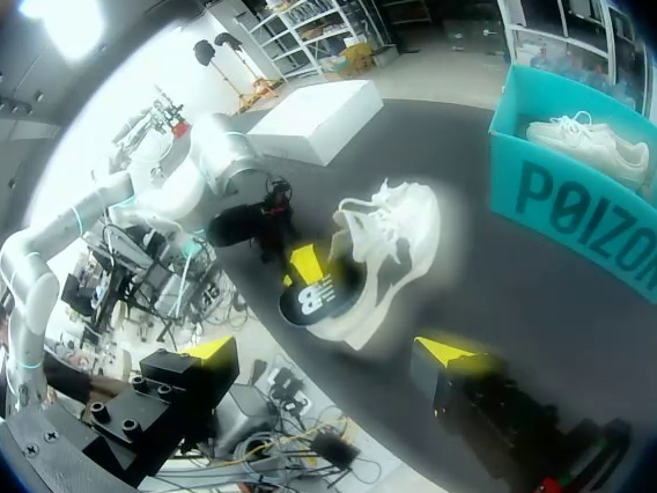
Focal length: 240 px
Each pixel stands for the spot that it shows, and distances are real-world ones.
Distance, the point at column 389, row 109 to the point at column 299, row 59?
471.1 centimeters.
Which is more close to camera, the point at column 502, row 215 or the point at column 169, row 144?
The point at column 502, row 215.
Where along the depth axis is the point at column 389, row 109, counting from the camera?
61.9 centimeters.
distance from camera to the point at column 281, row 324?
43.0 centimeters.
